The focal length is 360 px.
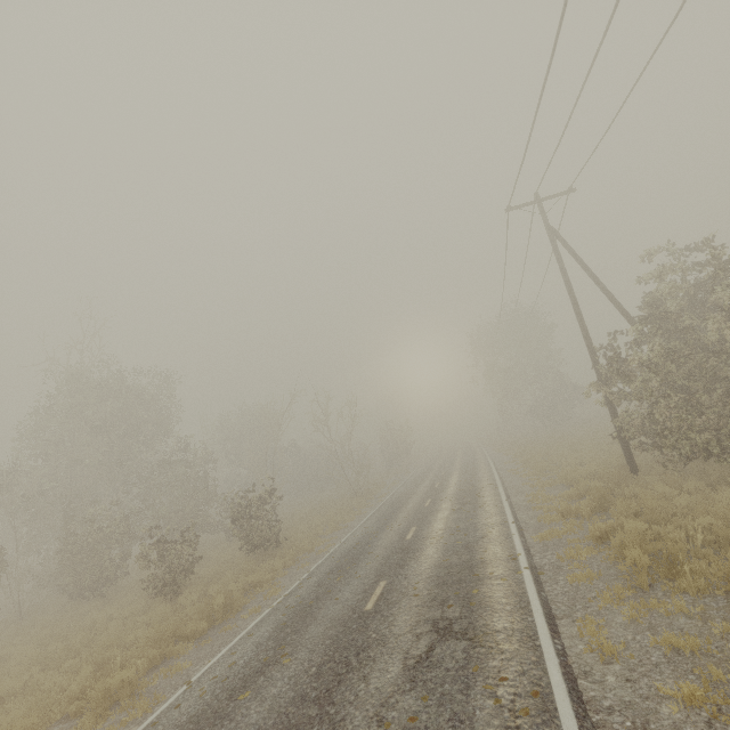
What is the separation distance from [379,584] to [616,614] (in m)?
5.49

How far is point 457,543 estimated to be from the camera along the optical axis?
11281 millimetres

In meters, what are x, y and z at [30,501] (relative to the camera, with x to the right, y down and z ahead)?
(-18.24, 7.43, 19.89)

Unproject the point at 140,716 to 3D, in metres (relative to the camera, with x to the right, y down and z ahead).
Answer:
(-4.48, 7.03, 7.30)

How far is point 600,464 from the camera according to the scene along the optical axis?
51.4 ft

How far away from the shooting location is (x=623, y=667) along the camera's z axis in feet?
16.6

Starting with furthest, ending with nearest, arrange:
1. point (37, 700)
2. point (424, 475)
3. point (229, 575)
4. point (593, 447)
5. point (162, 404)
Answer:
point (424, 475), point (162, 404), point (593, 447), point (229, 575), point (37, 700)

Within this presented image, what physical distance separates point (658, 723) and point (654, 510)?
21.0 feet

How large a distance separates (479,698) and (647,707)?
1957mm

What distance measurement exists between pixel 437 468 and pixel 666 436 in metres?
21.8

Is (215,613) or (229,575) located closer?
(215,613)

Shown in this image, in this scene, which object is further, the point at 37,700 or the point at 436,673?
the point at 37,700

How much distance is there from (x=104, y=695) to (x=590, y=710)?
946 cm

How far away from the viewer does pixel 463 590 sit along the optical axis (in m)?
8.14

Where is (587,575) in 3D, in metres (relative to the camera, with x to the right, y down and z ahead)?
(4.65, 4.39, 7.61)

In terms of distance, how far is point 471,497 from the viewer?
17.0 meters

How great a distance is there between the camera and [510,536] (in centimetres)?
1081

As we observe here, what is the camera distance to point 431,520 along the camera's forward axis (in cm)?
1481

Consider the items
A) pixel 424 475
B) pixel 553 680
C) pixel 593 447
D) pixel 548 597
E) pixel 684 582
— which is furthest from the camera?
pixel 424 475

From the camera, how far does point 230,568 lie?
55.2 ft

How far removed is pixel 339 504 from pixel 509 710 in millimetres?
24279
